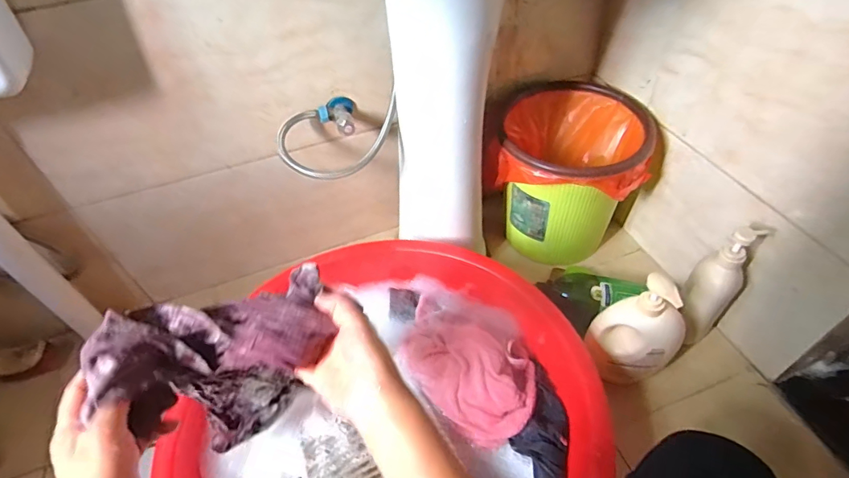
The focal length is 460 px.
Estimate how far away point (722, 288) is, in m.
0.727
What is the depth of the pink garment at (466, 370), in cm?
71.3
